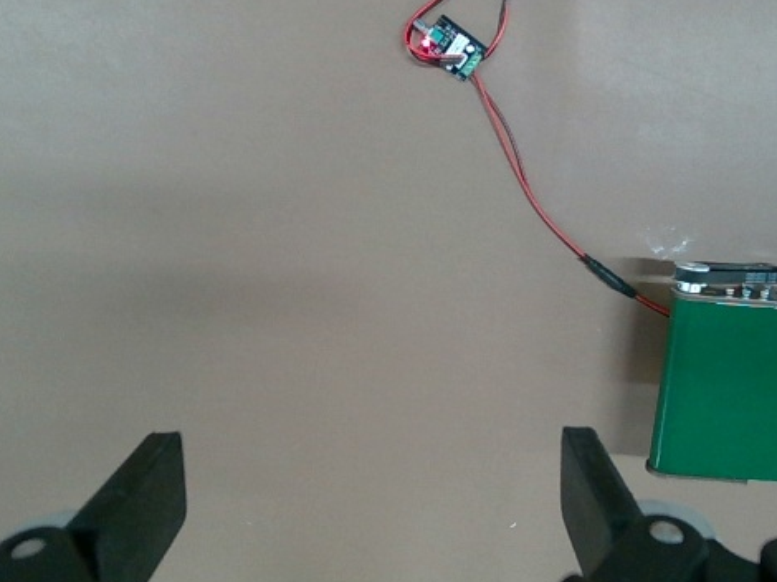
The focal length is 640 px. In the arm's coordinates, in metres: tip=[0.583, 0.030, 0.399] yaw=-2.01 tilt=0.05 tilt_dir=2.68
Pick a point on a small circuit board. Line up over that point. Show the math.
Small circuit board: pixel (447, 38)
Where the gripper would land: (406, 206)
Gap right in the image: about 0.038 m
Gap up in the image: about 0.144 m
Image right, in the arm's axes = (cos(yaw), sin(yaw)) = (cos(-2.01), sin(-2.01)) = (-0.425, -0.905)
Image up, in the arm's axes = (-sin(yaw), cos(yaw)) = (0.905, -0.425)
Move = gap right * image right + gap up * image up = 0.038 * (-0.425, -0.905) + 0.144 * (0.905, -0.425) = (0.114, -0.096) m
Target = tip + move = (0.583, 0.030) + (0.114, -0.096) = (0.697, -0.066) m
Distance to move = sqrt(0.114^2 + (-0.096)^2) = 0.149 m
Already lined up (within 0.02 m)? 0.149 >= 0.02, so no
